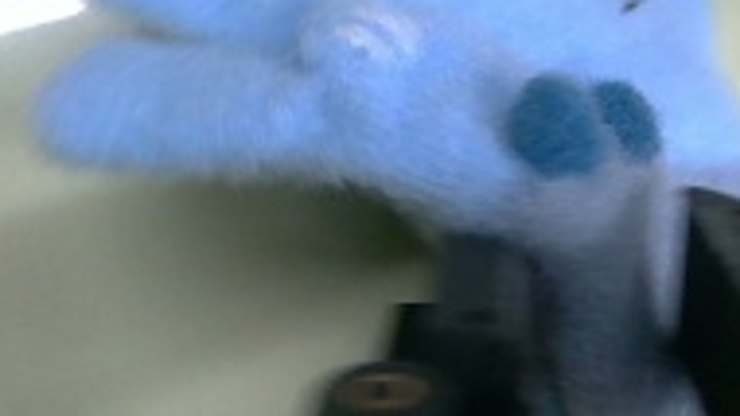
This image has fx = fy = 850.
Prompt: camera to the glove at (x=445, y=48) distance pls
Use centimeters.
Response: 9.8

Prompt: Based on this photo, what's the distance between the spot at pixel (x=266, y=355) and the glove at (x=445, y=48), in centimeters?
Response: 6.7

Prompt: What's the 3D distance the spot at pixel (x=360, y=320) to the spot at pixel (x=360, y=242), in centimeters?
Response: 1.3

Prompt: How far does the spot at pixel (x=360, y=242) lie from the point of view of this shot, in centimeters?
Response: 14.6

